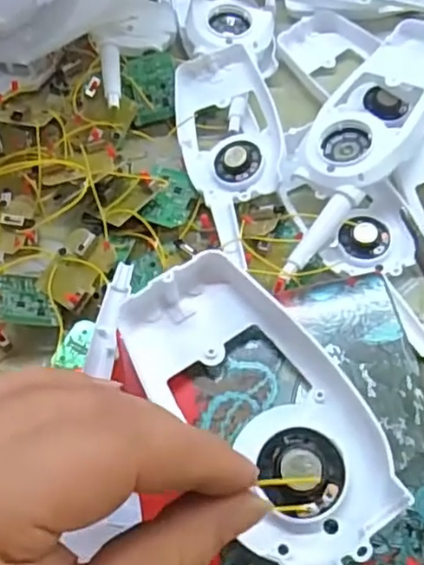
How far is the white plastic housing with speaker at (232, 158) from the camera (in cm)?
37.7
